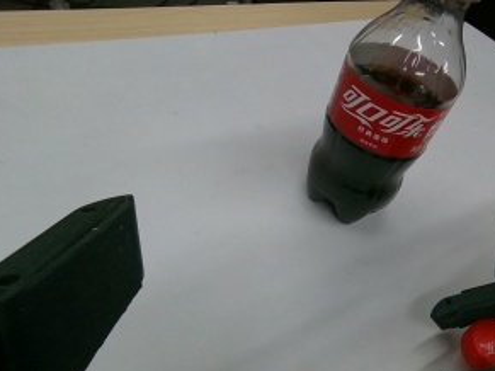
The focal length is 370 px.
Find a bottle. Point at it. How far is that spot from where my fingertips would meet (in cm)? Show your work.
Where the fingertips would meet: pixel (327, 211), depth ~ 11.2 cm
Bottle: pixel (400, 82), depth ~ 17.3 cm
Forward = object depth - fingertip depth = 17.3 - 11.2 = 6.1 cm
Right of the fingertips ~ 4.0 cm
Down from the fingertips ~ -5.9 cm
Straight-line distance = sqrt(forward**2 + right**2 + down**2) = sqrt(6.1**2 + 4.0**2 + (-5.9)**2) = 9.4 cm
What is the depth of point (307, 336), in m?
0.193
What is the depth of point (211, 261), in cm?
20.8
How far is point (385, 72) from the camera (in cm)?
17.3
